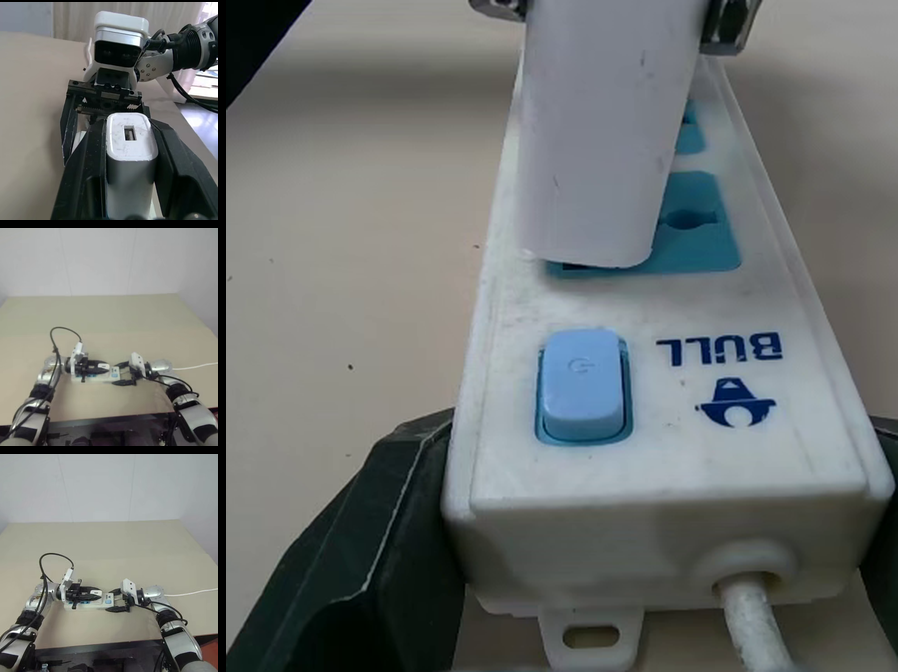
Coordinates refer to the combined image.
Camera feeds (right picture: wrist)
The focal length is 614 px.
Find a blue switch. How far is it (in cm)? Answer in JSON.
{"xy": [582, 387], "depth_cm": 7.9}
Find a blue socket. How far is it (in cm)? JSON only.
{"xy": [691, 225], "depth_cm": 11.3}
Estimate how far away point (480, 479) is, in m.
0.07
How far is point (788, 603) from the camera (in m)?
0.09
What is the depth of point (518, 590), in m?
0.08
